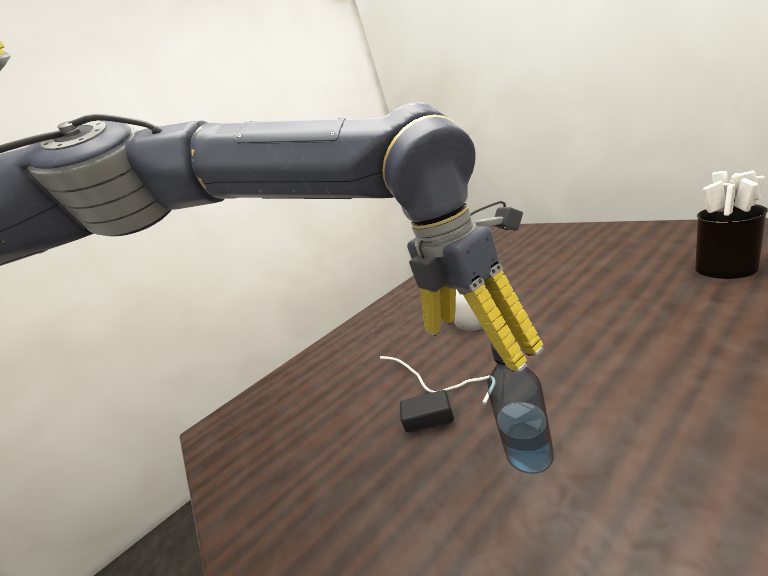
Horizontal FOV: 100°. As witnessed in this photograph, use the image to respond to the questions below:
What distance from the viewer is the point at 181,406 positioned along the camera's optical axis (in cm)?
150.9

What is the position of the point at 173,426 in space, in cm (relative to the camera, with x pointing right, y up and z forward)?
(-97.2, -64.0, 150.0)

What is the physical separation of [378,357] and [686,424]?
558mm

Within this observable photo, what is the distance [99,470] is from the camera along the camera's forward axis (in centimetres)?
135.9

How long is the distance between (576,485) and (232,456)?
621 millimetres

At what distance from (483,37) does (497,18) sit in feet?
0.263

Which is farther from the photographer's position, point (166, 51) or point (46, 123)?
point (166, 51)

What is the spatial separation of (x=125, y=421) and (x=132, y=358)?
0.906ft

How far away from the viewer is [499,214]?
39.4 cm

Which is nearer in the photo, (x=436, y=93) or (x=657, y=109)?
(x=657, y=109)

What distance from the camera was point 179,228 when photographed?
1.411 metres

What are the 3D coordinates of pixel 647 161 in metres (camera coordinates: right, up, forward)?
(0.918, 0.441, 1.132)

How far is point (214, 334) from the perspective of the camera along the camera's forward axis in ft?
5.088

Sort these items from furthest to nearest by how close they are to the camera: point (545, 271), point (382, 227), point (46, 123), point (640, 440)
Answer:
point (382, 227)
point (46, 123)
point (545, 271)
point (640, 440)

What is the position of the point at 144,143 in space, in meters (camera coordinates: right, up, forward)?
(-0.239, 0.144, 0.324)

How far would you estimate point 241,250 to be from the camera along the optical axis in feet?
5.157

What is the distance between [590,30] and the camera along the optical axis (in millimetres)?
1073

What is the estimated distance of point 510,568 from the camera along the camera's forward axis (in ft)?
1.190

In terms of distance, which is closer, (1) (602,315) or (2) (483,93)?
(1) (602,315)

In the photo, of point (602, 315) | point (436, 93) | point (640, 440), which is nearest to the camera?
point (640, 440)

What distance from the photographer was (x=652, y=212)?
119.5cm

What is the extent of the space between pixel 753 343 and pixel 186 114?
1.843m

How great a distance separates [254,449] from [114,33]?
1572mm
